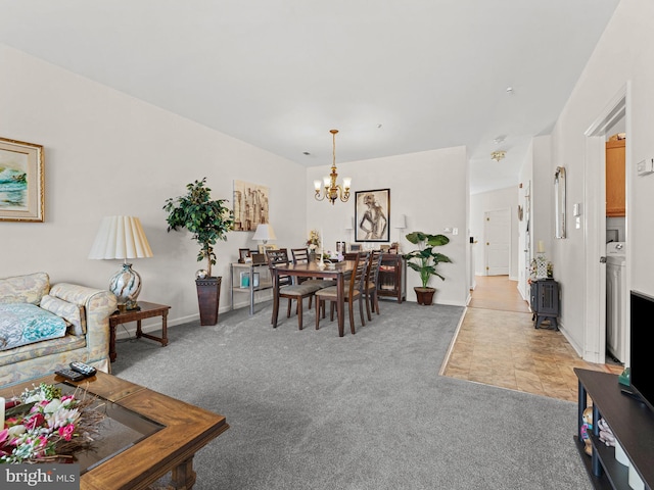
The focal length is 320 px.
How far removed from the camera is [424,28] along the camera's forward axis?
7.82 feet

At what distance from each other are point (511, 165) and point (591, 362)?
5.03 metres

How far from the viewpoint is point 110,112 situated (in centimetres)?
336

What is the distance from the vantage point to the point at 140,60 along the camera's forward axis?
2.84 m

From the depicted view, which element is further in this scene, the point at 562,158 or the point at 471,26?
the point at 562,158

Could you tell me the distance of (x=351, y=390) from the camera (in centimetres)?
224

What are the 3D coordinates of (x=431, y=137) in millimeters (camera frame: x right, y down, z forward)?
(1591, -1637, 4836)

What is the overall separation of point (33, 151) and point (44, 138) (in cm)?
17

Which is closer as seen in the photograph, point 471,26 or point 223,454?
point 223,454

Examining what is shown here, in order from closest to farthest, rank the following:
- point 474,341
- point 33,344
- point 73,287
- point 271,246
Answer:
point 33,344
point 73,287
point 474,341
point 271,246

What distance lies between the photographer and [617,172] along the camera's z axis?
303 centimetres

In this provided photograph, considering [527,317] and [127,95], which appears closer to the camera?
[127,95]

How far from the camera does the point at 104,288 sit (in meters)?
3.32

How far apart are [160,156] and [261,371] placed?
287 centimetres

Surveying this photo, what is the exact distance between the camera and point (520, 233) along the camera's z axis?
7258 mm

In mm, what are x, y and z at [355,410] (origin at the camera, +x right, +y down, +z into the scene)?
(174, 1030, 1976)

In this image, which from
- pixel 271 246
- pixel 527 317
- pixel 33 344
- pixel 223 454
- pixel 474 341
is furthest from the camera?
pixel 271 246

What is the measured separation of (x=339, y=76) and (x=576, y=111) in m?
2.41

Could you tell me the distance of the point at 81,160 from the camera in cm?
313

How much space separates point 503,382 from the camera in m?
2.39

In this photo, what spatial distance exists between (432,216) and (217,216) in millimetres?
3598

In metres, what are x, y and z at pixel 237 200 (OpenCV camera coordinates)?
(-1.38, -0.69, 4.92)

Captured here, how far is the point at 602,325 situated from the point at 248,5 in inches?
149
